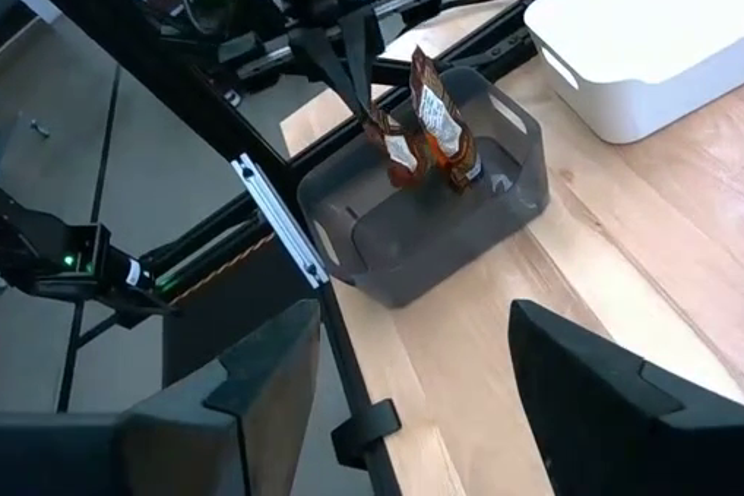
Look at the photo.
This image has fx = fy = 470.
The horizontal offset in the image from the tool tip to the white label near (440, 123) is 4.9 centimeters right.
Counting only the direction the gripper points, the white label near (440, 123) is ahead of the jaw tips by 30.5 centimeters.
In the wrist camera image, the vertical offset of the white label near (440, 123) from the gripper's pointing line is 0.4 centimeters up.
